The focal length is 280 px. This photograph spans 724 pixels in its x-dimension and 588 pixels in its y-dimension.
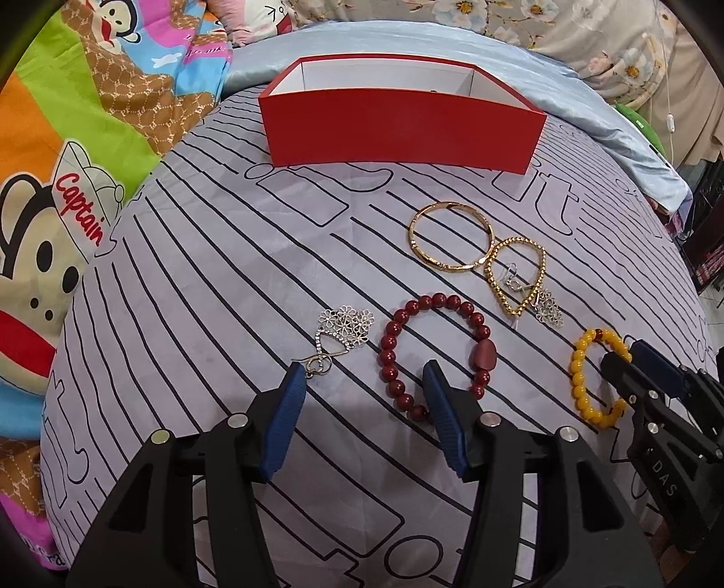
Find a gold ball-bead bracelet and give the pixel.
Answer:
(493, 276)

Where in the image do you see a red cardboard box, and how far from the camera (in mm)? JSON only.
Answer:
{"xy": [398, 131], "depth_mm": 183}

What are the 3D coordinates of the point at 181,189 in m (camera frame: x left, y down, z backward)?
(0.161, -0.093, -0.198)

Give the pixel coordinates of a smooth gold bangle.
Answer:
[418,239]

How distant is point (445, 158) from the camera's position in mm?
204

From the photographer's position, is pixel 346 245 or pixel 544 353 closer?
pixel 544 353

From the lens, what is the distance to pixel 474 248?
0.16m

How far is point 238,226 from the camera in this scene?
0.565 ft

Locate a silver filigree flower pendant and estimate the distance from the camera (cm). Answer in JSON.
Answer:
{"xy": [346, 323], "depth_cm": 13.9}

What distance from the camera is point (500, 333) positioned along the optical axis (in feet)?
0.44

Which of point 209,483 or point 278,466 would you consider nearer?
point 209,483

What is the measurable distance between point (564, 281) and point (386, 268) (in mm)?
124

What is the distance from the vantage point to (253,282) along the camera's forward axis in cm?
15.1

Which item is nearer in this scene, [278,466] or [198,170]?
[278,466]

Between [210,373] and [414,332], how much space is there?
107mm

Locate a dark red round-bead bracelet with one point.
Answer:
[393,330]

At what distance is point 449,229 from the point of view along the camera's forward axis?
172 mm

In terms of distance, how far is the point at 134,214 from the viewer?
0.18m

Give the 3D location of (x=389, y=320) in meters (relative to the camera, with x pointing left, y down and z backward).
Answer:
(-0.014, 0.014, -0.140)

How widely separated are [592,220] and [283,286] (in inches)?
10.51

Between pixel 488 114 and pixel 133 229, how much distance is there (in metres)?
0.30

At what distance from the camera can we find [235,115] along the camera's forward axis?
28.2 centimetres
